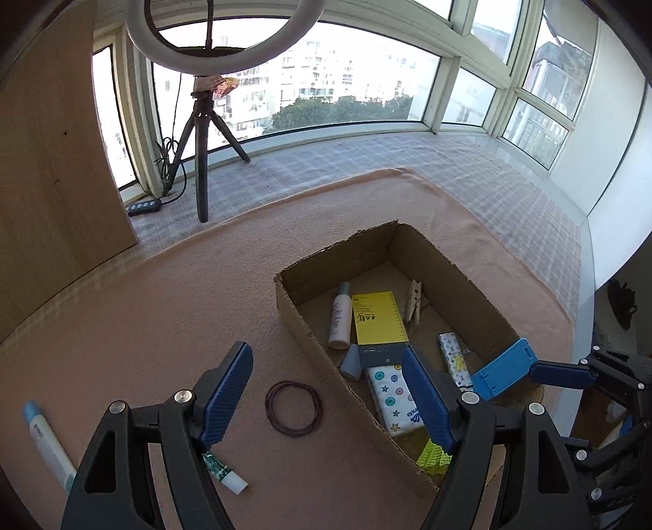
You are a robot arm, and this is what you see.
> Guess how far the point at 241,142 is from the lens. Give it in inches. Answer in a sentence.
The point at 241,142 is at a depth of 18.5 inches.
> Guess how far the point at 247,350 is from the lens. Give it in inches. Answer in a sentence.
The point at 247,350 is at a depth of 4.2 inches.
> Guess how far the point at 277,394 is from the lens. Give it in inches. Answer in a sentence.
The point at 277,394 is at a depth of 8.3 inches.
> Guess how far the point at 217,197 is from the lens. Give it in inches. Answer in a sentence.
The point at 217,197 is at a depth of 14.8 inches.
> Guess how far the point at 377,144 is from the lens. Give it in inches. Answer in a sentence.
The point at 377,144 is at a depth of 22.9 inches.
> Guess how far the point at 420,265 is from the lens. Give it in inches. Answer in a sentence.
The point at 420,265 is at a depth of 11.1 inches.
